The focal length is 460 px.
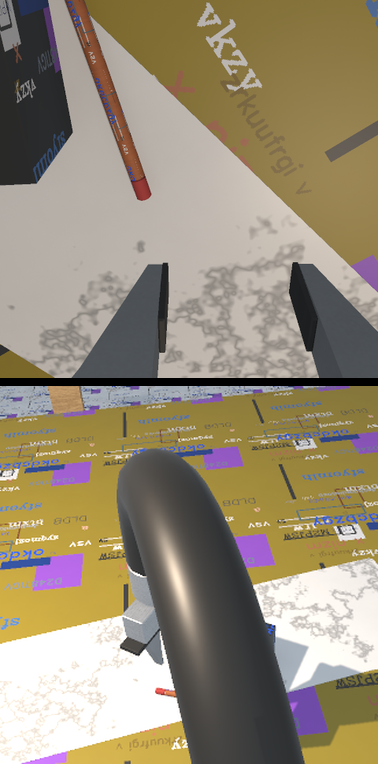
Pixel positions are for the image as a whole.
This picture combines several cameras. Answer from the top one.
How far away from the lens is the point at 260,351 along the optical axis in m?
0.34

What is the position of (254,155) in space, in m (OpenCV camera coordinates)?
(0.039, -0.020, 0.268)

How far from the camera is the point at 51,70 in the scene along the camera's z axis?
231 mm

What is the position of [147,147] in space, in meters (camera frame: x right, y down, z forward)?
(-0.024, -0.024, 0.266)

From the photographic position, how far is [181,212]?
286 millimetres

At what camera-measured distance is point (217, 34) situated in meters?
0.24

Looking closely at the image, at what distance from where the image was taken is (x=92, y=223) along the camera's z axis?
0.954 feet

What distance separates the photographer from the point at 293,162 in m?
0.27

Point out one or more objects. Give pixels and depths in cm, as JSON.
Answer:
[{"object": "pen", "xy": [107, 96], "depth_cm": 24.4}]

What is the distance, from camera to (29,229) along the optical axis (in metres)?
0.29

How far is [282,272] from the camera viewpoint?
0.30 m

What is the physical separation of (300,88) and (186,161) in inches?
3.00
